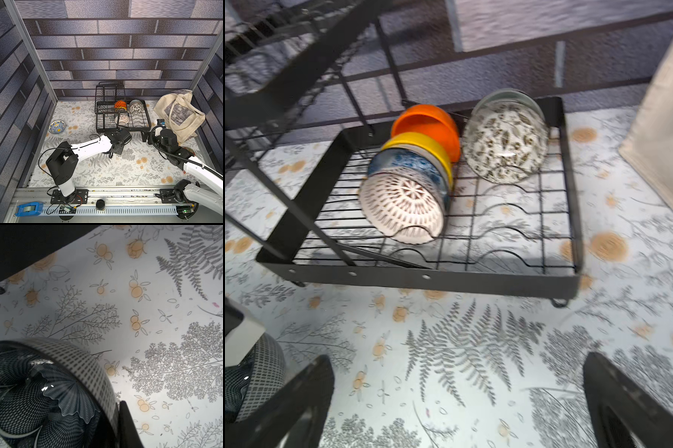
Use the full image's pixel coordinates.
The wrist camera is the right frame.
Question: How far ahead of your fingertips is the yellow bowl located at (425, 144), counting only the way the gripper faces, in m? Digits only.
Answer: 0.279

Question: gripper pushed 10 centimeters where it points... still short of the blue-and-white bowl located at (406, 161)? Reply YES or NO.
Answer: YES

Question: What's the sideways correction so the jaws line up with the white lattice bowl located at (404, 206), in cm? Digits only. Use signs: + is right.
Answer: -8.1

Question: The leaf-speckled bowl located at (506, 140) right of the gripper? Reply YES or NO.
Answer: YES

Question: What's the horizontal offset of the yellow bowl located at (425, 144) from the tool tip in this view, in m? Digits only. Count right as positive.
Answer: -0.043

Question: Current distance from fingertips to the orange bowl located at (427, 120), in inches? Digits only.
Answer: 14.0

